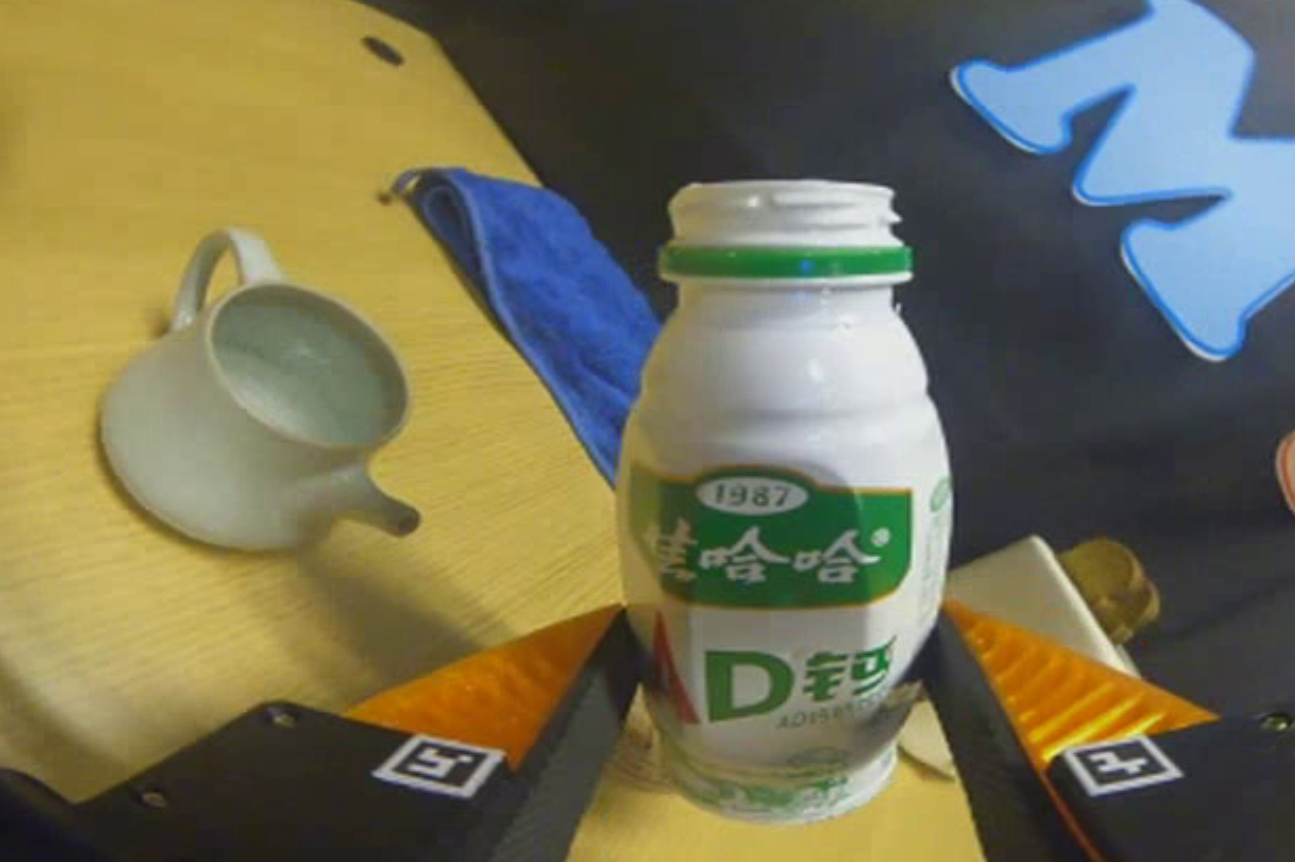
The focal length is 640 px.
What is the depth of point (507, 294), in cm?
33.5
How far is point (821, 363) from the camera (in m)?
0.10
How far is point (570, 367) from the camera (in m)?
0.36
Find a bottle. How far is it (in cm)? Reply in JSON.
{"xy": [787, 466], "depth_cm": 9.5}
